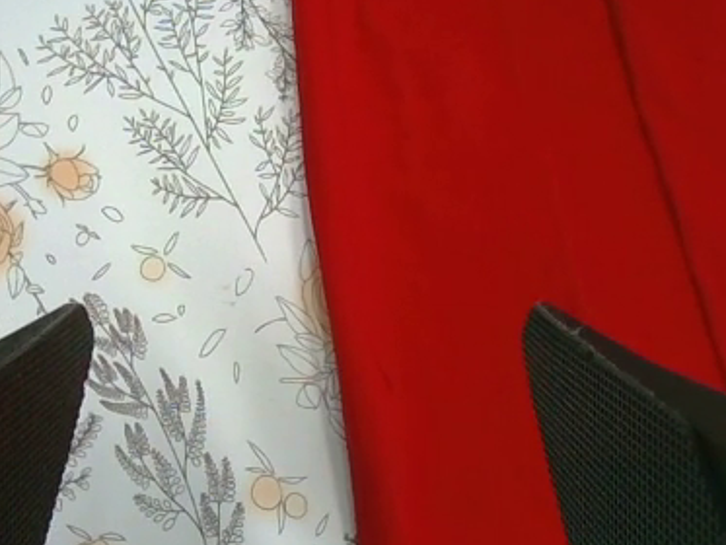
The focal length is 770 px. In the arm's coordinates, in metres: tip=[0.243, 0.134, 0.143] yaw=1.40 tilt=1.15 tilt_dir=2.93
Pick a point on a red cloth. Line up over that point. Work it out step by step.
Red cloth: pixel (580, 100)
Where the gripper would land: (273, 378)
Error right in the image ≈ 0.120 m
Error up in the image ≈ 0.110 m
Image right, in the arm's axes = (cos(yaw), sin(yaw)) = (cos(1.40), sin(1.40)) = (0.170, 0.985)
Image up, in the arm's axes = (-sin(yaw), cos(yaw)) = (-0.985, 0.170)
Move = error right * image right + error up * image up = 0.120 * (0.170, 0.985) + 0.110 * (-0.985, 0.170) = (-0.088, 0.137) m
New position = tip + move = (0.243, 0.134) + (-0.088, 0.137) = (0.155, 0.271) m
Distance to move = sqrt((-0.088)^2 + 0.137^2) = 0.163 m
Lined up before the move (within 0.02 m)? 0.163 >= 0.02, so no
